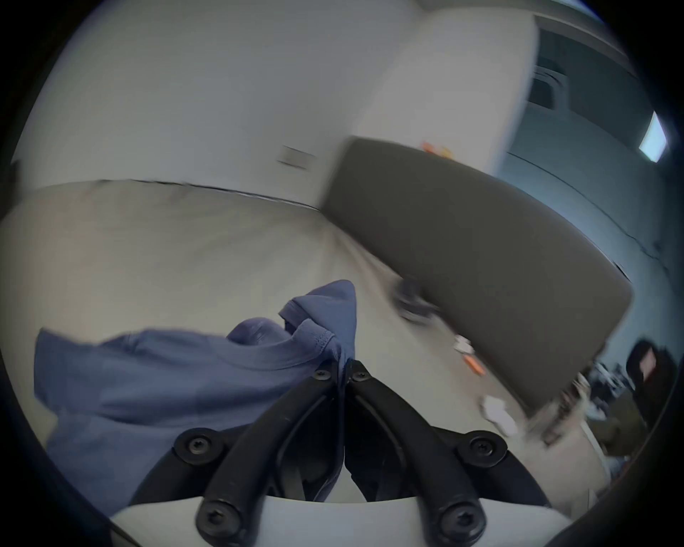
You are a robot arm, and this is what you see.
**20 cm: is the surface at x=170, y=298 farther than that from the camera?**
Yes

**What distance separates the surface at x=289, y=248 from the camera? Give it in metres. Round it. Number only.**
0.62

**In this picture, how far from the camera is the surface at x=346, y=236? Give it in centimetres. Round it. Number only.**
95

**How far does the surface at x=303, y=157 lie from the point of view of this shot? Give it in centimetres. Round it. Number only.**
99

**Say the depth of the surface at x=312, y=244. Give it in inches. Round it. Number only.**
28

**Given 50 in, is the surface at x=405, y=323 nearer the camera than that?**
Yes

